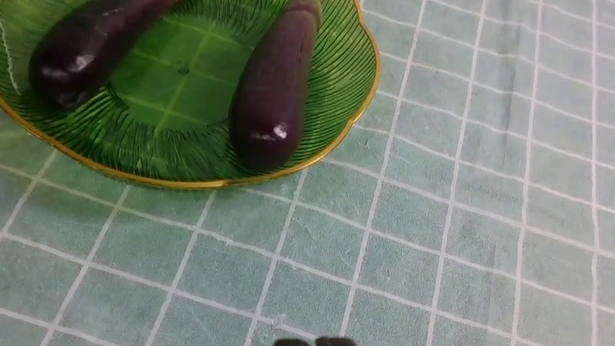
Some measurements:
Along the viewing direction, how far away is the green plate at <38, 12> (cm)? Roughly 45.7 cm.
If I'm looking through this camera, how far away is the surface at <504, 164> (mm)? The camera is 478 mm from the surface at <504, 164>.
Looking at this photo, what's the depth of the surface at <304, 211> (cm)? 41.8 cm.
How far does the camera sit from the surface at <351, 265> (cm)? 40.5 cm.
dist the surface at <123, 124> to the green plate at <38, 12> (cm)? Roughly 9.8 cm.
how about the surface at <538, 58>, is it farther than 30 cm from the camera yep
